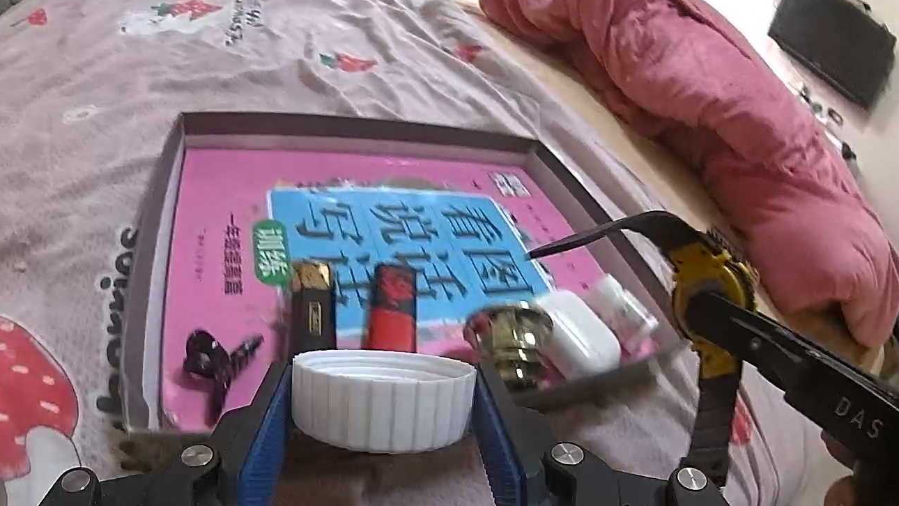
[request] Would you say the white cap at (368, 400) is wider than 2 centimeters? True or false?
[reply] true
[request] The white cap at (368, 400) is where the red lighter needs to go. Does it have to move closer to the camera or farther from the camera?
[reply] closer
